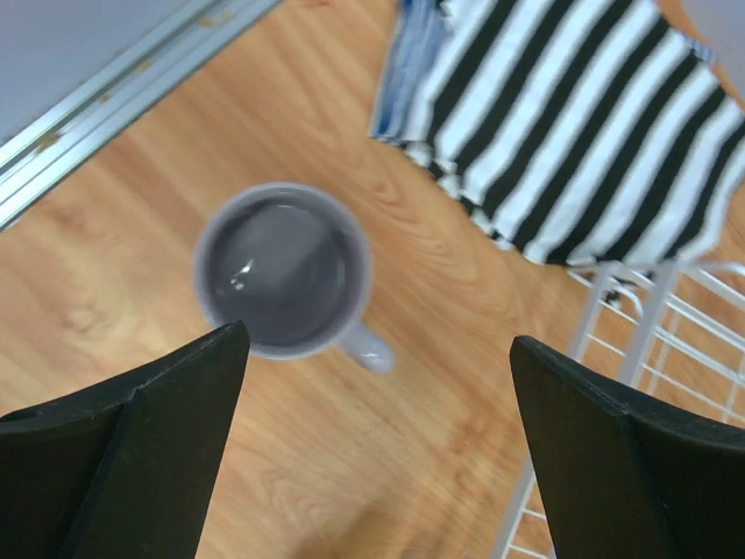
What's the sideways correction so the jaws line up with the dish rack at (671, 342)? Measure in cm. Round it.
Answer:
26 cm right
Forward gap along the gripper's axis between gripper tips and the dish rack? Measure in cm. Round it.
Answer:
14 cm
